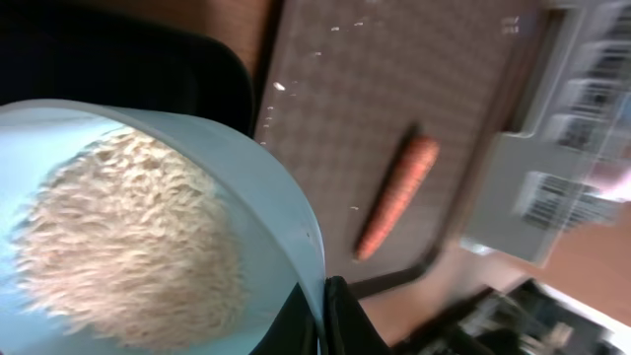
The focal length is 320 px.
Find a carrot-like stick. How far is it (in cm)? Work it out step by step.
Pixel: (417, 159)
Edges: (360, 260), (428, 138)
Span in the image = √((428 - 360)² + (260 - 138)²) = 140 px
Physical span ≈ 13.0 cm
Distance from the camera = focal length · physical span / span in the image = 320 · 13.0 / 140 = 29.7 cm
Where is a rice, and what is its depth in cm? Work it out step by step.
Pixel: (130, 266)
Edges: (38, 198), (245, 302)
Span in the image = √((245 - 38)² + (302 - 198)²) = 232 px
Physical span ≈ 7.8 cm
Distance from the camera = focal length · physical span / span in the image = 320 · 7.8 / 232 = 10.8 cm
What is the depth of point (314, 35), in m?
0.193
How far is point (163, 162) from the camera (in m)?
0.109
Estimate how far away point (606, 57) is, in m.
0.340
